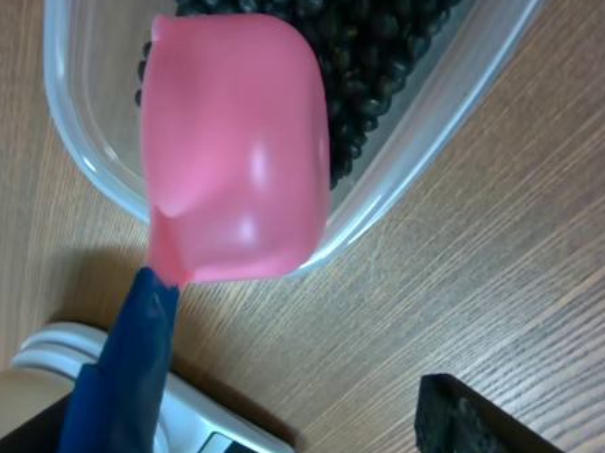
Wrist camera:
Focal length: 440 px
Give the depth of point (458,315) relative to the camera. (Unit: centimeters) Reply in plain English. The camera sees point (458,315) at a depth of 22.4 centimeters.
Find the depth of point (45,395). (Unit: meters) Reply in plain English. The estimated depth of point (45,395) from the camera is 0.267 meters.
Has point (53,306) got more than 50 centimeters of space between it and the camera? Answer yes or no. no
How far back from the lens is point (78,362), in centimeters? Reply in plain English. Measured from the camera, point (78,362) is 28.9 centimeters away.
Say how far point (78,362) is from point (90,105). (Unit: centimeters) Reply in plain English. distance from point (78,362) to point (90,105) is roughly 20.6 centimeters
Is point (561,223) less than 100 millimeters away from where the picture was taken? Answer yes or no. no
